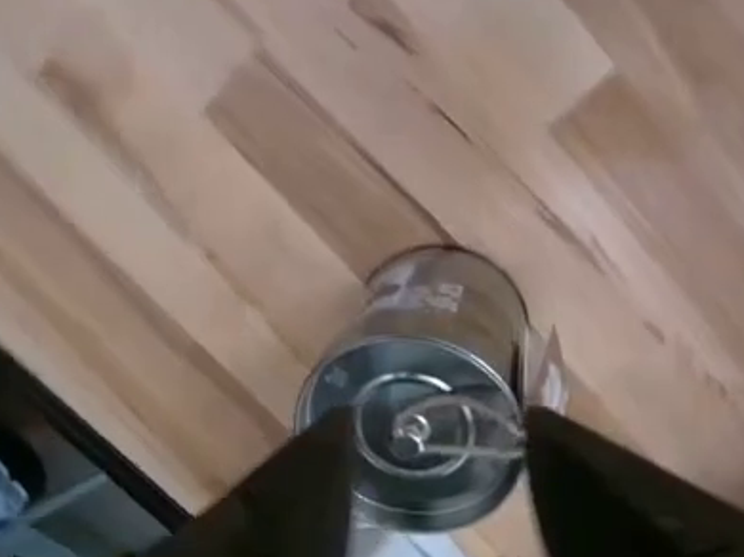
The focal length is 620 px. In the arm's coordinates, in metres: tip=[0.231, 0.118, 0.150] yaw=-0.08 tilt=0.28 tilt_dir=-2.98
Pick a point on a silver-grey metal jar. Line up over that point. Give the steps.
Silver-grey metal jar: at (432, 342)
Spot straight below the gripper: (524, 210)
Gap right in the image: about -0.018 m
Gap up in the image: about -0.020 m
Image right, in the arm's axes = (cos(yaw), sin(yaw)) = (cos(-0.08), sin(-0.08)) = (0.997, -0.080)
Image up, in the arm's axes = (-sin(yaw), cos(yaw)) = (0.080, 0.997)
Move = gap right * image right + gap up * image up = -0.018 * (0.997, -0.080) + (-0.020) * (0.080, 0.997) = (-0.020, -0.018) m
Goal = tip + move = (0.231, 0.118) + (-0.020, -0.018) = (0.211, 0.100) m
Distance to move = sqrt((-0.020)^2 + (-0.018)^2) = 0.027 m
Lined up already (within 0.02 m)? 0.027 >= 0.02, so no
